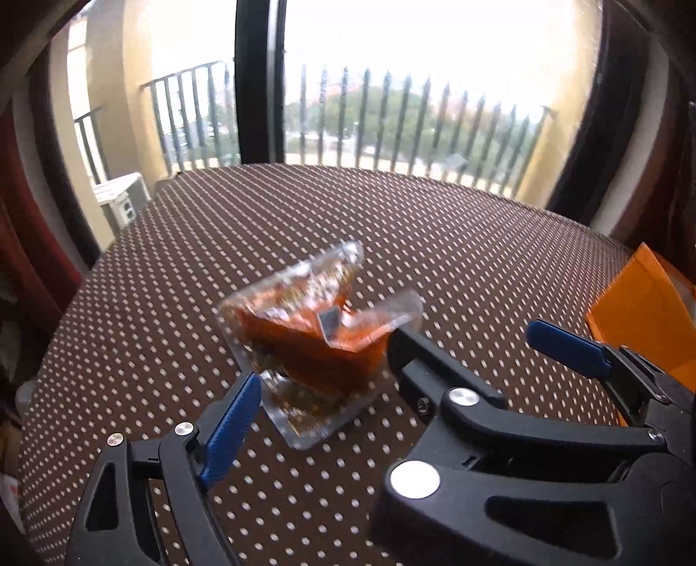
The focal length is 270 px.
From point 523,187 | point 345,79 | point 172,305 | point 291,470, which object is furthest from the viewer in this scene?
point 523,187

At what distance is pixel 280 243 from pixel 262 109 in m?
0.330

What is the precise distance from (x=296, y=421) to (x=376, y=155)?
0.544 metres

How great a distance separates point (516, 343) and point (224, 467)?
0.683 ft

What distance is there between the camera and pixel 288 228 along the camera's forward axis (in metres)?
0.245

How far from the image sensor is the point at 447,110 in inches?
16.53

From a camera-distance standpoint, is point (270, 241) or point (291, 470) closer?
point (291, 470)

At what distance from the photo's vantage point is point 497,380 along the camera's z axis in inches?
6.46

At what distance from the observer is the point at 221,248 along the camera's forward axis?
22.2 centimetres

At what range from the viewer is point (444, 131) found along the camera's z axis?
45.7 centimetres

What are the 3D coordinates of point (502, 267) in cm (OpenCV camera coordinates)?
(15.2, -3.5, 24.2)

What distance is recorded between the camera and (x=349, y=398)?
5.91 inches

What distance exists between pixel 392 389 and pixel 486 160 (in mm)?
572

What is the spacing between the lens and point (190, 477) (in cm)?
4.9

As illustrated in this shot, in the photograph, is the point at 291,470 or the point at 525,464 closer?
the point at 525,464

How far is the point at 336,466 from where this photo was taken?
0.125 metres

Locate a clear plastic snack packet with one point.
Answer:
[305,335]

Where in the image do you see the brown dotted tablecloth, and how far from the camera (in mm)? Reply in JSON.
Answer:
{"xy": [435, 244], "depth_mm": 252}

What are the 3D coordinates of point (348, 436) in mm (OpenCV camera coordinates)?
(-2, 75, 137)
